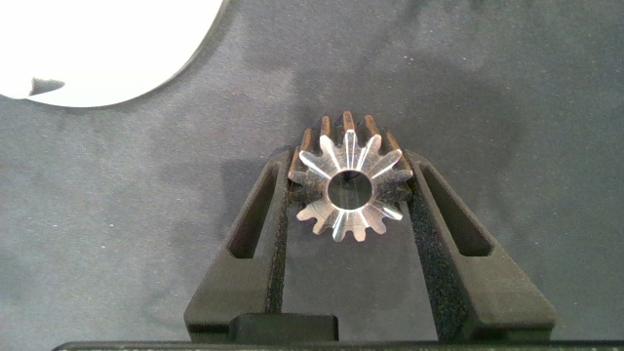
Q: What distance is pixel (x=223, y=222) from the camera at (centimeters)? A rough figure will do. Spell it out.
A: Fifteen centimetres
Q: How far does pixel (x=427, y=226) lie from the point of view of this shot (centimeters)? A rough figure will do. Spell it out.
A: Nine centimetres
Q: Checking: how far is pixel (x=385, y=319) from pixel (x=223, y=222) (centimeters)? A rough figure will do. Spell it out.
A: Ten centimetres
